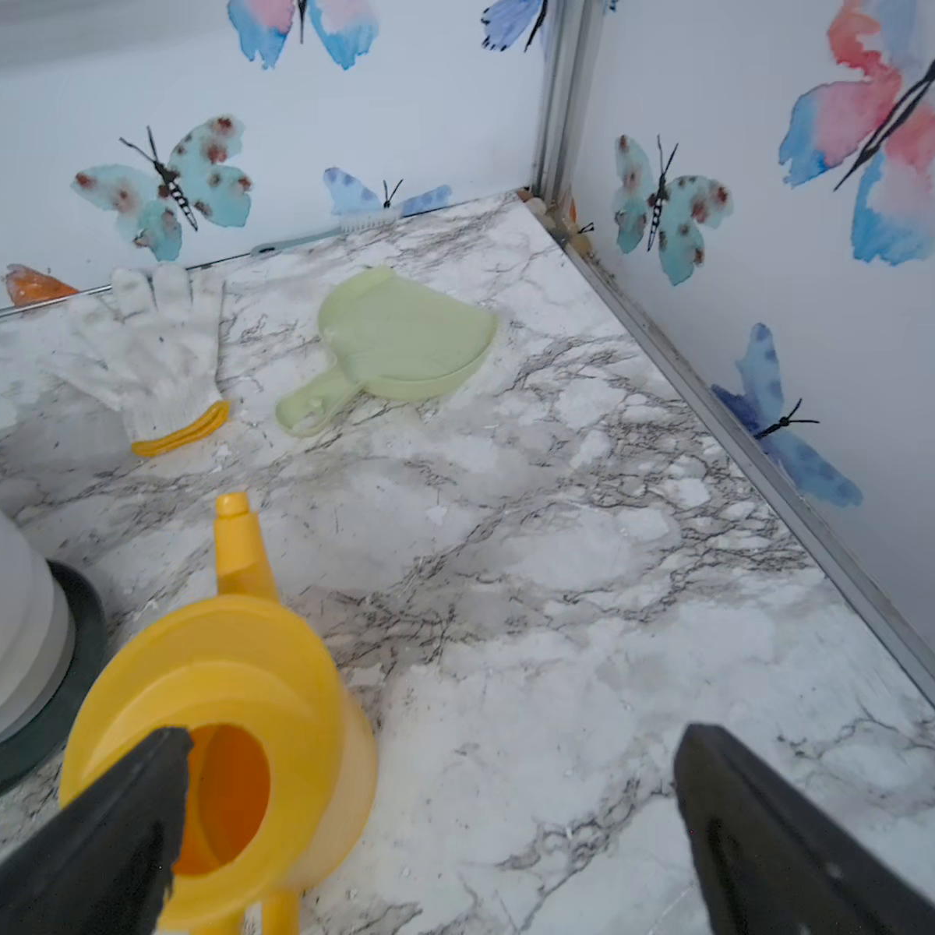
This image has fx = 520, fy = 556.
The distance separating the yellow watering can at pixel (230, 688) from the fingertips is 11.3 centimetres.
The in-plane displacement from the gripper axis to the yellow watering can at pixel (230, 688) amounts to 7.2 centimetres to the left and 5.7 centimetres down.
